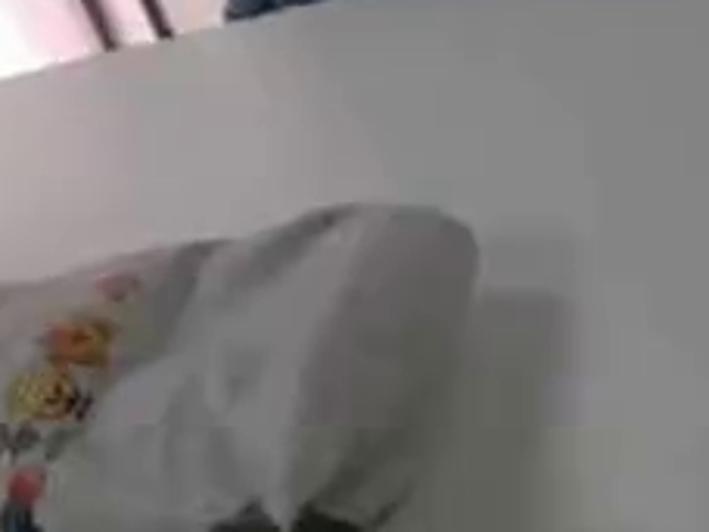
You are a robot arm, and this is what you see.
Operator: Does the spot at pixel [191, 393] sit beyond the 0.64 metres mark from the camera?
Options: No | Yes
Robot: No
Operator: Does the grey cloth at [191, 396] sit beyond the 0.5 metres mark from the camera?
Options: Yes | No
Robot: No
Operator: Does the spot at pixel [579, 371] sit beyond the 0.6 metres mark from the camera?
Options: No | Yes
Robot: No
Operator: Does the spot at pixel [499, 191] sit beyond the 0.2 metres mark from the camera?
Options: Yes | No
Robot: Yes
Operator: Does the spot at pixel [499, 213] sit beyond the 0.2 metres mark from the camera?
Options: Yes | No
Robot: Yes
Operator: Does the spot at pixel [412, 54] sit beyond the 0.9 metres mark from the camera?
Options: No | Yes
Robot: No
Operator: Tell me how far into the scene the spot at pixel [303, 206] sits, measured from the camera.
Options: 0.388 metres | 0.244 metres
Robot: 0.388 metres
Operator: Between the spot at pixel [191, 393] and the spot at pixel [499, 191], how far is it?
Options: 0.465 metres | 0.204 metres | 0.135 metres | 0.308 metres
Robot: 0.135 metres
